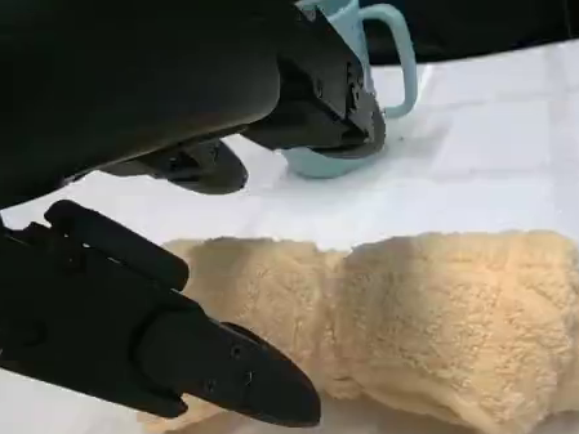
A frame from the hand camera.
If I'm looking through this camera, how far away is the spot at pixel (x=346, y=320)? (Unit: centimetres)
16.0 cm

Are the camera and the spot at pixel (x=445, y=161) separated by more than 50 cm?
no

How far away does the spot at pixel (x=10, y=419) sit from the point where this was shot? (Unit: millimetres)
254 mm

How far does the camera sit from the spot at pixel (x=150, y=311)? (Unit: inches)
3.9 in

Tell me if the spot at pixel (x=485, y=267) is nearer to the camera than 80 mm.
no

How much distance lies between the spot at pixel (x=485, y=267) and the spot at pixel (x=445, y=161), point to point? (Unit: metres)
0.174 m

